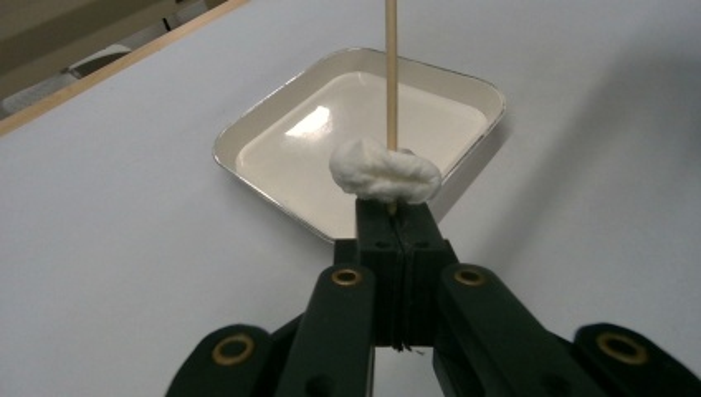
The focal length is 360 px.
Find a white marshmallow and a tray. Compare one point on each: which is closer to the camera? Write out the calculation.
White marshmallow: at (377, 174), depth ≈ 9.8 cm
Tray: at (324, 110), depth ≈ 27.1 cm
Comparison: 9.8 < 27.1
Answer: white marshmallow
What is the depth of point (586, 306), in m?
0.152
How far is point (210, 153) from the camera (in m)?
0.265
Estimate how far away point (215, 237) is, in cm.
21.2
